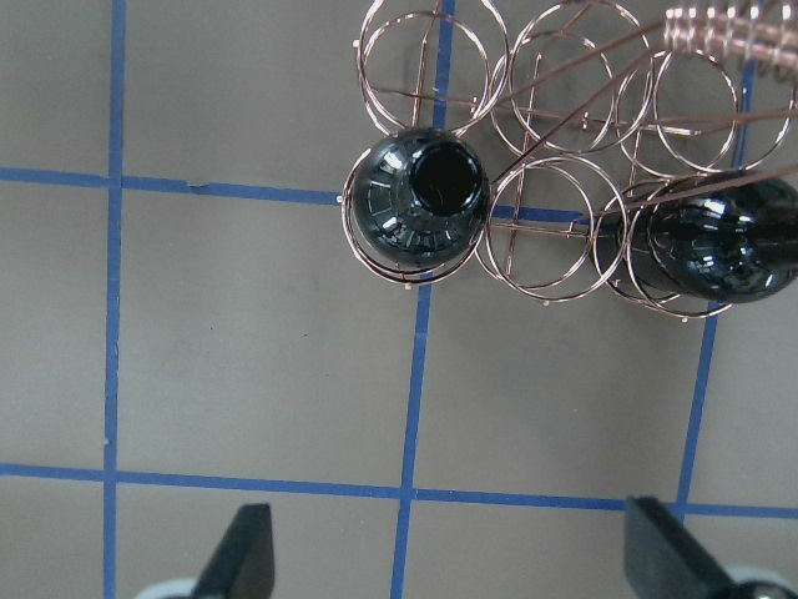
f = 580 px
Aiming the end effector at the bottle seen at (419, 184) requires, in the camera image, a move up.
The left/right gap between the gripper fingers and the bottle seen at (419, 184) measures 6 millimeters to the left.
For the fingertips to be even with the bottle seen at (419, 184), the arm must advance 48 millimeters.
